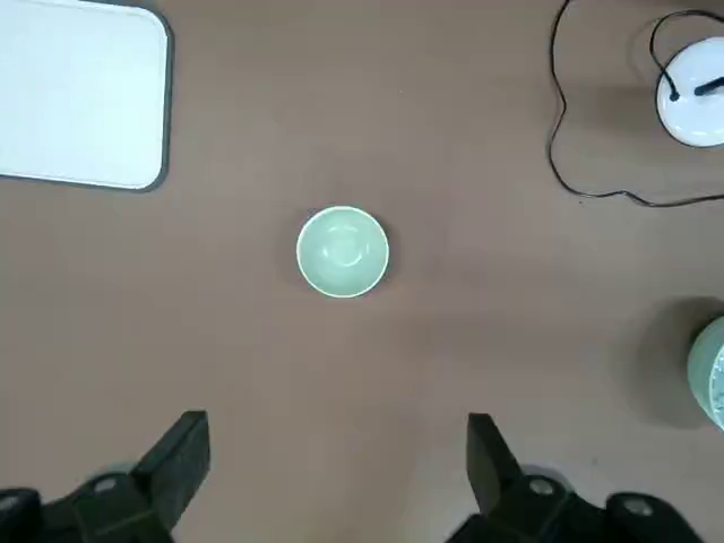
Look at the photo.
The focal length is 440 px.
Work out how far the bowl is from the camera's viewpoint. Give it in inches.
24.5 in
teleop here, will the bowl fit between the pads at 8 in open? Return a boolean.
true
